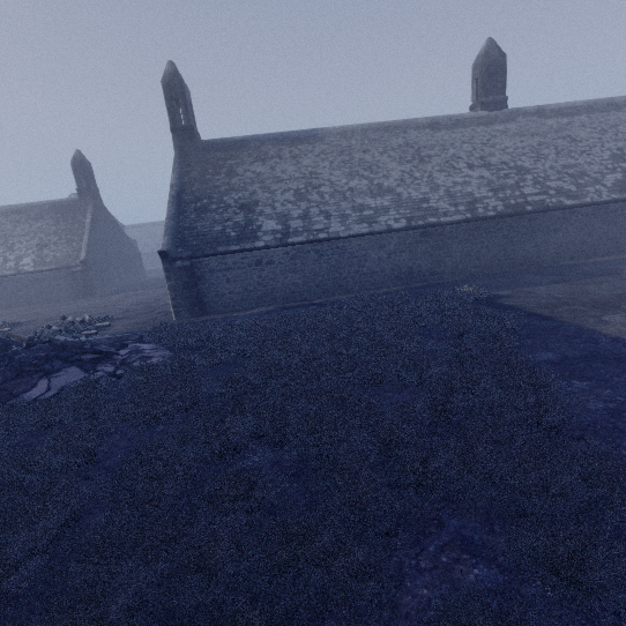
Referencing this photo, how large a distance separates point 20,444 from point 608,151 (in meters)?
29.1

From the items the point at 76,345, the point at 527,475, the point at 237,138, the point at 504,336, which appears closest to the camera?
the point at 527,475

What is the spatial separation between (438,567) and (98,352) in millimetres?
11963

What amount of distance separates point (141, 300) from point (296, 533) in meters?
25.8

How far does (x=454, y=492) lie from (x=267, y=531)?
7.36 feet

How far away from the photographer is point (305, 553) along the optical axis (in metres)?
3.49

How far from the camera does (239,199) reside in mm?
19537

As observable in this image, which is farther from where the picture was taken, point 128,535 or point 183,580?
point 128,535

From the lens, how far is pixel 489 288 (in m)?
15.8

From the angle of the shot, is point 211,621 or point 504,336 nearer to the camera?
point 211,621

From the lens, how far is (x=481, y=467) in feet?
13.8

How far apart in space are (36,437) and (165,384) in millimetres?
2638

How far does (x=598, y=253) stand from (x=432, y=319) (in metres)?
14.8

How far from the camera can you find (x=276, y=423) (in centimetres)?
569

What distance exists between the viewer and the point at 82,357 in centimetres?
1147

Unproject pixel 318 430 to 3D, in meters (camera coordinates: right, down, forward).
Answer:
(0.08, 1.85, 5.70)

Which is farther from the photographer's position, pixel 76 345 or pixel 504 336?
pixel 76 345

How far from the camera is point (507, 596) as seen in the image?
314 cm

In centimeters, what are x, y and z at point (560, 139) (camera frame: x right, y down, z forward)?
(1476, -1029, 2233)

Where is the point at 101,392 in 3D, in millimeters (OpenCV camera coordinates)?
(-5122, 1933, 8944)

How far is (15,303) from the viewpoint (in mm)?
32398

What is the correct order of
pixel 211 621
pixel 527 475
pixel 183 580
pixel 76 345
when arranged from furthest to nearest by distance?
pixel 76 345 > pixel 527 475 > pixel 183 580 > pixel 211 621

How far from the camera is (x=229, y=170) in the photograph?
2088 centimetres
